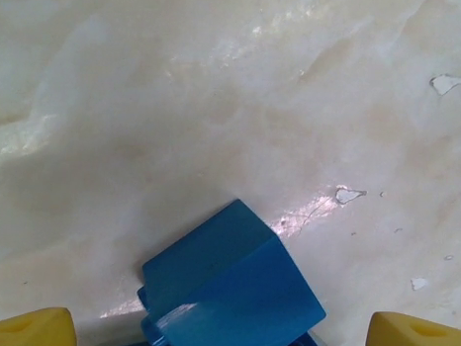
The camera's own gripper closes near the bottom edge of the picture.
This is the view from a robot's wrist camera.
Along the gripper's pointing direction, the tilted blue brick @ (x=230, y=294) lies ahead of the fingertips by 0.3 in.
